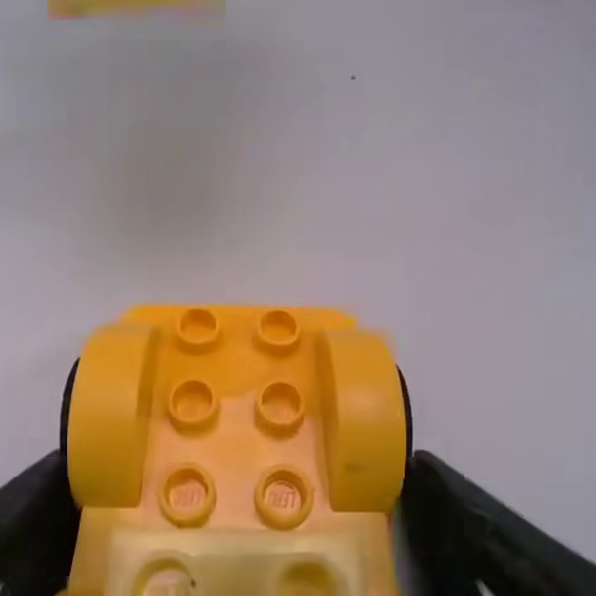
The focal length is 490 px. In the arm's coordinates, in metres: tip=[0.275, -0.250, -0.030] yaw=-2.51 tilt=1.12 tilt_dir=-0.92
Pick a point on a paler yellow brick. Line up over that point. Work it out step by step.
Paler yellow brick: at (234, 560)
Where the gripper would land: (239, 478)
Offset right in the image: about 0.000 m
Offset up in the image: about -0.017 m
Image right, in the arm's axes = (cos(yaw), sin(yaw)) = (cos(-2.51), sin(-2.51)) = (-0.807, -0.590)
Image up, in the arm's axes = (-sin(yaw), cos(yaw)) = (0.590, -0.807)
Move = offset right * image right + offset up * image up = 0.000 * (-0.807, -0.590) + (-0.017) * (0.590, -0.807) = (-0.010, 0.014) m
Goal = tip + move = (0.275, -0.250) + (-0.010, 0.014) = (0.265, -0.236) m
Distance to move = sqrt((-0.010)^2 + 0.014^2) = 0.017 m
Lined up to begin with (within 0.02 m)? 0.017 < 0.02, so yes
